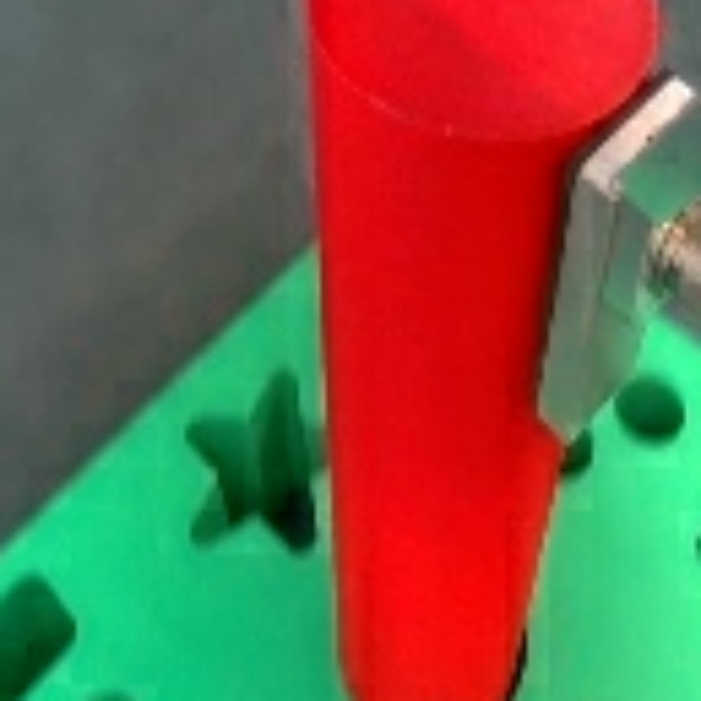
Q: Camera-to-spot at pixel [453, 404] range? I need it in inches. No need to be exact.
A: 5
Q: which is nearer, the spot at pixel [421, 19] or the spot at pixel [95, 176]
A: spot at pixel [421, 19]
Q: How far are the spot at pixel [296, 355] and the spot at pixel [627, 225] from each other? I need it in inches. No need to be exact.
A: 8
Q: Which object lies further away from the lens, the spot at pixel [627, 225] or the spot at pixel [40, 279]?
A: spot at pixel [40, 279]
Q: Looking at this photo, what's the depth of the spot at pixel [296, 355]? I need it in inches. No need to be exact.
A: 11
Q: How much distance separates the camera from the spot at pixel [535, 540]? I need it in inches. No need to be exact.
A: 7
